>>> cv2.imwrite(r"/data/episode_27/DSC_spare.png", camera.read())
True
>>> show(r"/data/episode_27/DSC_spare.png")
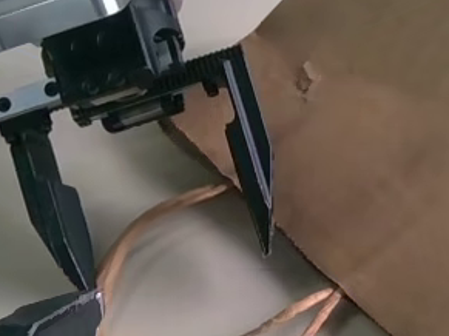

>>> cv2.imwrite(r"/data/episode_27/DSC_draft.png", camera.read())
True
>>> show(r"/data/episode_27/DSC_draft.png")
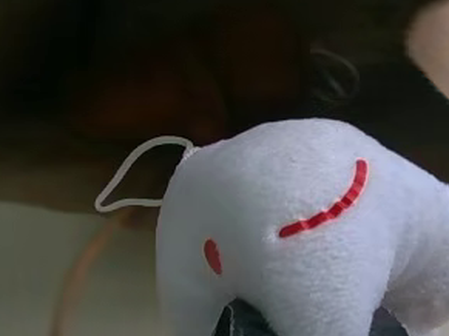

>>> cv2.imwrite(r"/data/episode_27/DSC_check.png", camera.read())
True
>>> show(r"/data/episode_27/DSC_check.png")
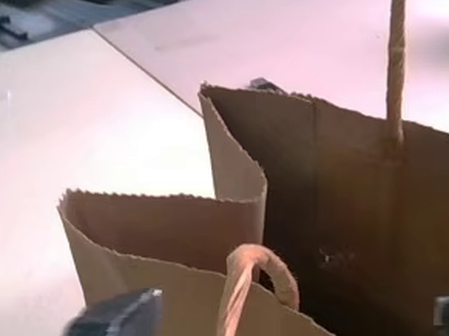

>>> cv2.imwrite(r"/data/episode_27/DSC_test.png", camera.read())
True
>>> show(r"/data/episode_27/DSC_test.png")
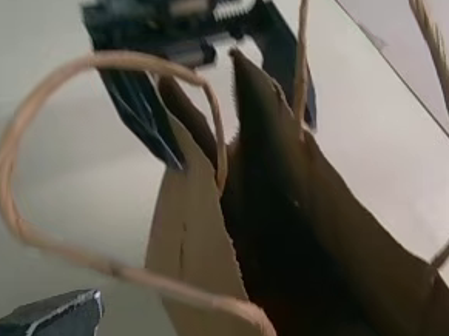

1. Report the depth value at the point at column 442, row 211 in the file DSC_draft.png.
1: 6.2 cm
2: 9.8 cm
2
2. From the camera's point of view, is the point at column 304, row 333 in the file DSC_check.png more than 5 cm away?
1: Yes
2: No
1
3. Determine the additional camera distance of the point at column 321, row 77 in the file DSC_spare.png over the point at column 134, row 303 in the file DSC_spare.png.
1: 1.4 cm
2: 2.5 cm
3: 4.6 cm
3
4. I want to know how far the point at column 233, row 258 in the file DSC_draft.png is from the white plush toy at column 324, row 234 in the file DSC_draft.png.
1.4 cm
